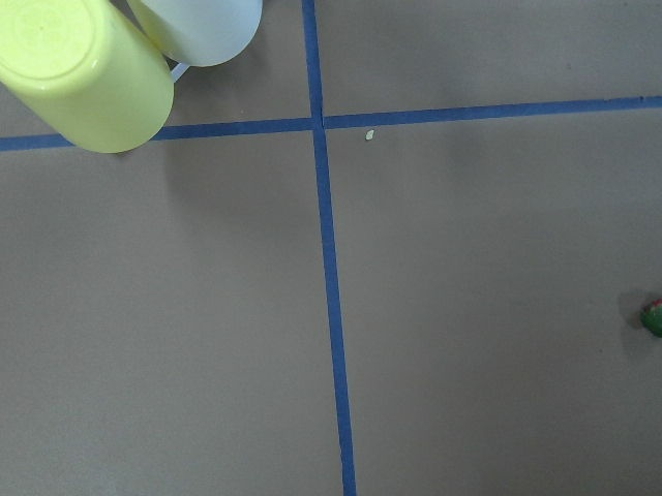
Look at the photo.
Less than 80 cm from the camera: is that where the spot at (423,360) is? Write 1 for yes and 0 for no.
1
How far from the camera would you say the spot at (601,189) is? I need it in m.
~0.39 m
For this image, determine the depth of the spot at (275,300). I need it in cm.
~37 cm
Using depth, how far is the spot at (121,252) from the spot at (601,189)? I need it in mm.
~377 mm
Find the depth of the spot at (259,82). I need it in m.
~0.36 m
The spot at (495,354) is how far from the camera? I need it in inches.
~15 in
